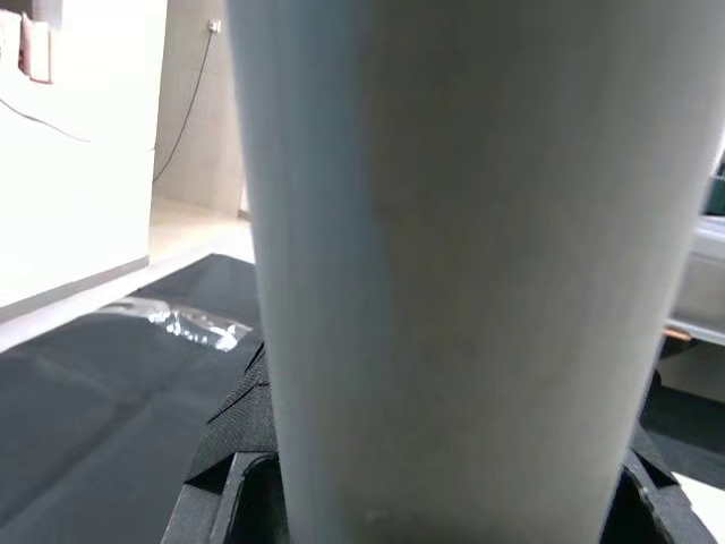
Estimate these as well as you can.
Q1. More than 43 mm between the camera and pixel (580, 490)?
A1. Yes

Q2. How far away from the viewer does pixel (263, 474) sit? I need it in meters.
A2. ~0.064 m

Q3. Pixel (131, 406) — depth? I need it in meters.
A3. ~0.378 m

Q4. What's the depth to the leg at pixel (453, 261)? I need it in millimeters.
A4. ~44 mm

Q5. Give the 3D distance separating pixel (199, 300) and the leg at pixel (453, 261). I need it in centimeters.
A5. ~57.1 cm

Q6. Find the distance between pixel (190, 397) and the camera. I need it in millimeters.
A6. ~404 mm

